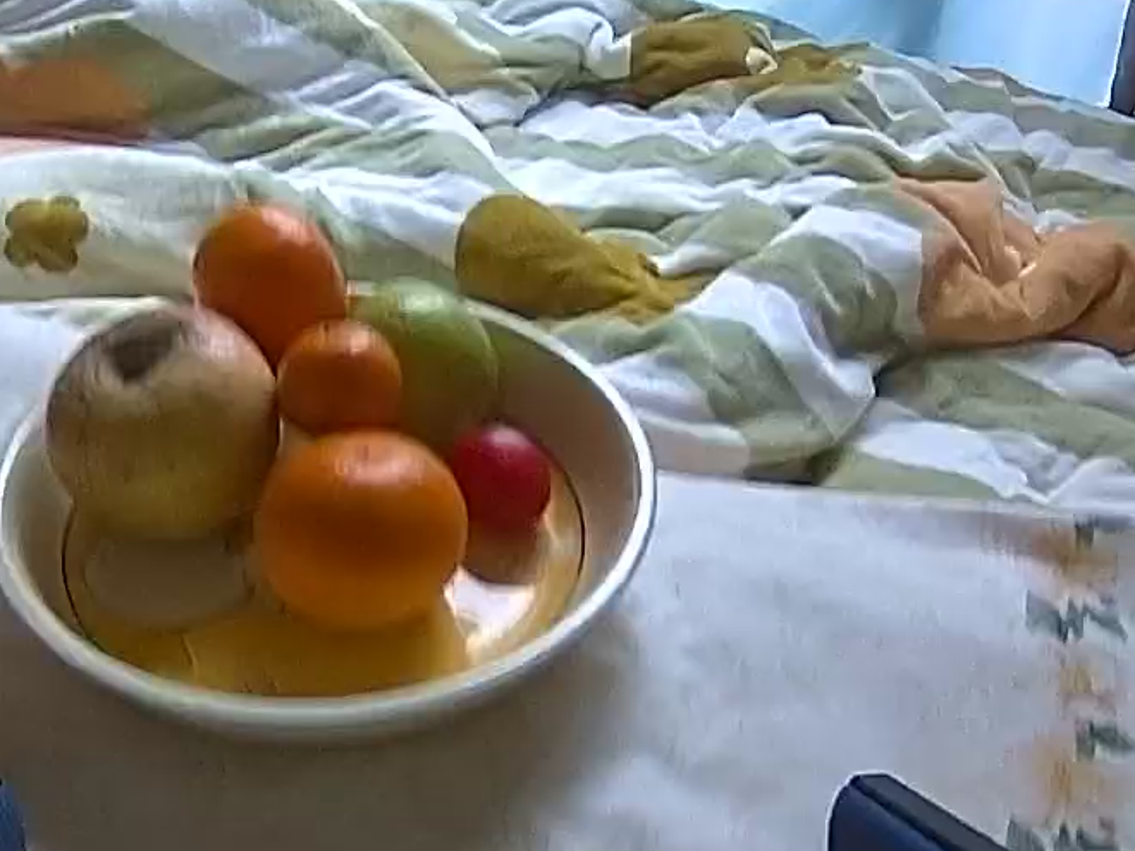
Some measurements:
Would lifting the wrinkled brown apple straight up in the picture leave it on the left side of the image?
yes
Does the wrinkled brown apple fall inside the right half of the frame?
no
